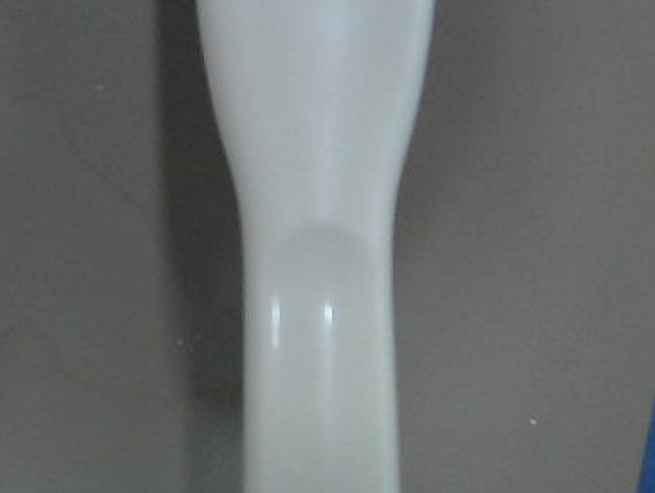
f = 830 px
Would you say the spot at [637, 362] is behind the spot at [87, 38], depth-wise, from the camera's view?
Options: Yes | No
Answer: Yes
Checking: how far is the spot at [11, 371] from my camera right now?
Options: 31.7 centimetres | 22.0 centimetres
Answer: 22.0 centimetres
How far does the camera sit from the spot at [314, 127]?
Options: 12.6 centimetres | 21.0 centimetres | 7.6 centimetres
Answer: 12.6 centimetres
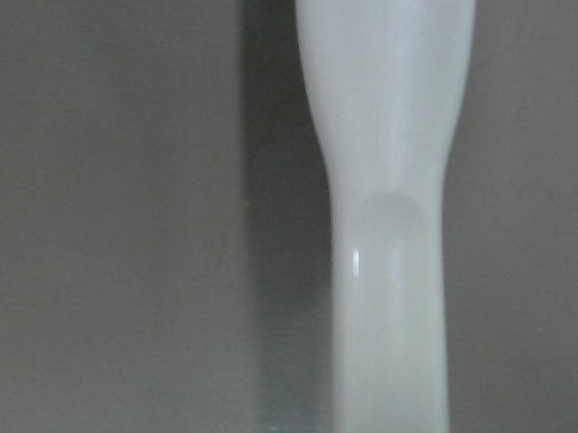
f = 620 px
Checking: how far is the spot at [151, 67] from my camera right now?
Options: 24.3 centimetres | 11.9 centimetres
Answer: 24.3 centimetres
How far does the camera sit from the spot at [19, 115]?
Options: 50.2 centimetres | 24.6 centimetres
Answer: 24.6 centimetres
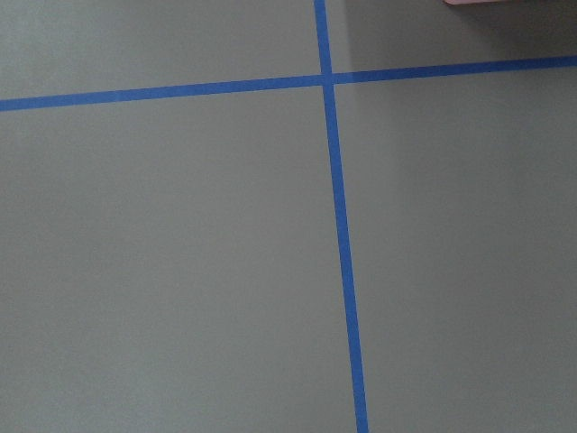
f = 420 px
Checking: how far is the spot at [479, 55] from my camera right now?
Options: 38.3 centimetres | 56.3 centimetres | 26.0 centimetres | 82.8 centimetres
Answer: 38.3 centimetres
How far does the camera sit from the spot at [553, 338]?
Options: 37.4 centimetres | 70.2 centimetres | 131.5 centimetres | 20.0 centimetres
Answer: 37.4 centimetres
